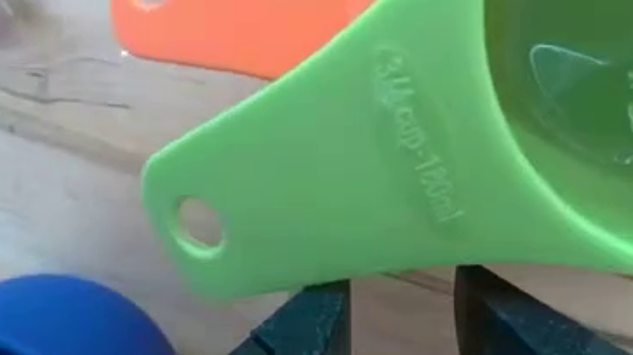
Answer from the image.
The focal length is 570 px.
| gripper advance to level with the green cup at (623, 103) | 2.9 cm |
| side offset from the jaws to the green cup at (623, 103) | 5.0 cm right |
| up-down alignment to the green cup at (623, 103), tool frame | 2.9 cm up |
